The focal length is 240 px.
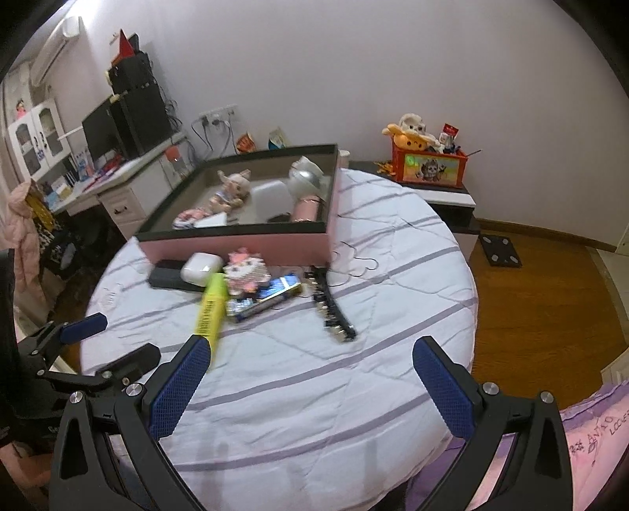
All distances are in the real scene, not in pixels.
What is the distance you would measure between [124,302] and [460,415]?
0.384 meters

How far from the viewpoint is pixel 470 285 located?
0.230 metres

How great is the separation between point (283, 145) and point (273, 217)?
99.1cm

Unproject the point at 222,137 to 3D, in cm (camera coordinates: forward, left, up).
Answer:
(114.9, 48.9, 73.9)

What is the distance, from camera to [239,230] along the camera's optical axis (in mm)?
253

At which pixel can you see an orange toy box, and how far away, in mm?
(429, 167), 878 mm

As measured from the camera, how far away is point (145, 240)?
0.946 feet

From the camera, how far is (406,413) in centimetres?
15.3

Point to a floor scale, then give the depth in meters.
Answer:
(501,250), 1.114 meters

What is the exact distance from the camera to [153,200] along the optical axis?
997mm

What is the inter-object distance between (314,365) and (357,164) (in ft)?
3.750

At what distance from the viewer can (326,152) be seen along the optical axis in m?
0.393

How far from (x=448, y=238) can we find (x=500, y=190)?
1.310m

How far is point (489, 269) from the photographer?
3.470 feet

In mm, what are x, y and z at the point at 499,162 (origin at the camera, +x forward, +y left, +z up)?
(940, -1059, 596)

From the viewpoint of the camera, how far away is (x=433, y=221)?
0.967ft

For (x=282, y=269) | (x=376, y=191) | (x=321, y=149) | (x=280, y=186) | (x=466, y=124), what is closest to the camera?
(x=282, y=269)

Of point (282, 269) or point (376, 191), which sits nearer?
point (282, 269)

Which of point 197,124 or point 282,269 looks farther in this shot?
point 197,124
